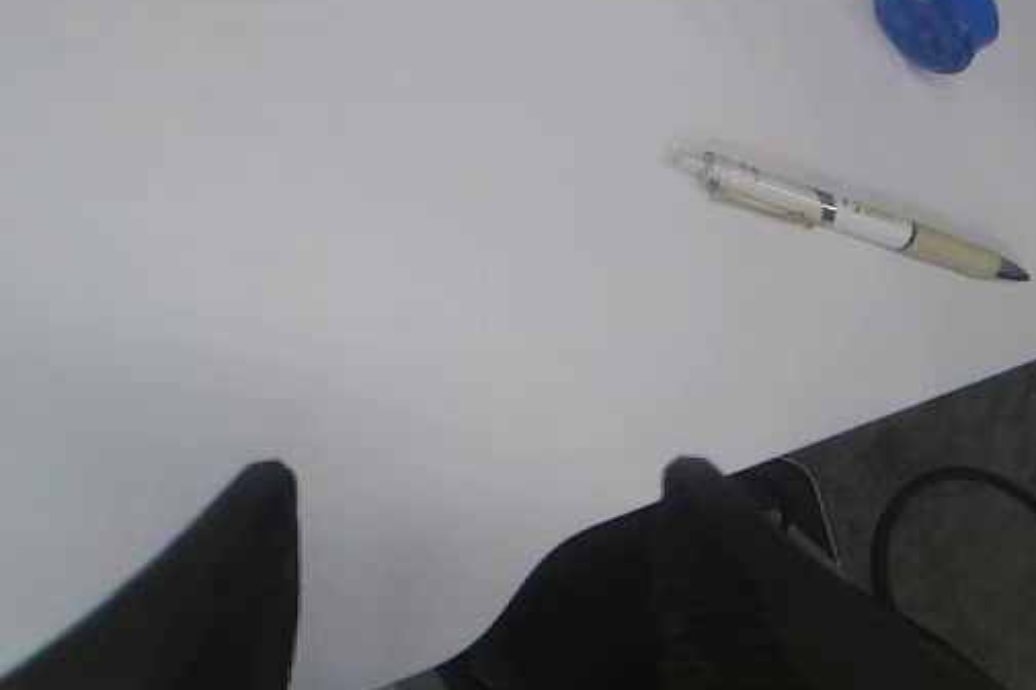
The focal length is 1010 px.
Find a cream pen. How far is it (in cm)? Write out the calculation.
Location: (852, 214)
Opposite edges: (673, 161), (1027, 280)
Size in the image = √((1027 - 673)² + (280 - 161)²) = 373 px
True size ≈ 14.7 cm
Distance = focal length · true size / size in the image = 1010 · 14.7 / 373 = 39.8 cm
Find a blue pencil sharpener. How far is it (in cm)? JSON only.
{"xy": [938, 15], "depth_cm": 36.8}
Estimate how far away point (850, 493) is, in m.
1.164
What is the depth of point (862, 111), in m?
0.387
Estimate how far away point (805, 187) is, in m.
0.371
